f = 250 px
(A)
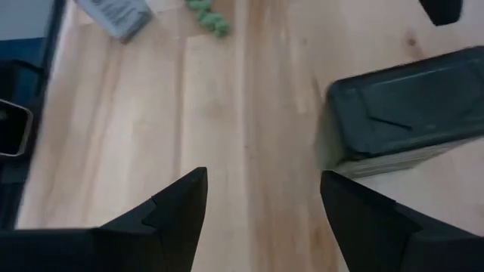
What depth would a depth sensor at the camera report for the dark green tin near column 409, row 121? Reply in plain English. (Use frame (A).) Close to 79 millimetres.
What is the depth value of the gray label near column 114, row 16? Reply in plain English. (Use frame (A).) Approximately 201 millimetres.
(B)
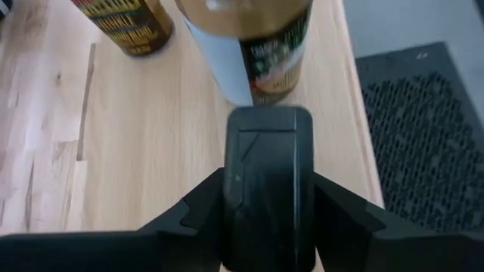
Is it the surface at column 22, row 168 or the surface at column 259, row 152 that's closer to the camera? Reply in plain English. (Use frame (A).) The surface at column 259, row 152.
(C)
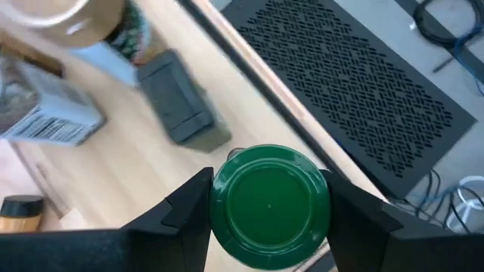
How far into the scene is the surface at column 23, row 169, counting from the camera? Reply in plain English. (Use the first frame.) Roughly 208 millimetres from the viewpoint.
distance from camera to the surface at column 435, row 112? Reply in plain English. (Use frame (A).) Depth: 79 millimetres.
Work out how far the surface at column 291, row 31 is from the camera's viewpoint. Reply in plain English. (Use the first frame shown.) It's 193 millimetres away.
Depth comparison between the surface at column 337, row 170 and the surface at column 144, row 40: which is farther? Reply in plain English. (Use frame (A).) The surface at column 144, row 40 is the more distant one.
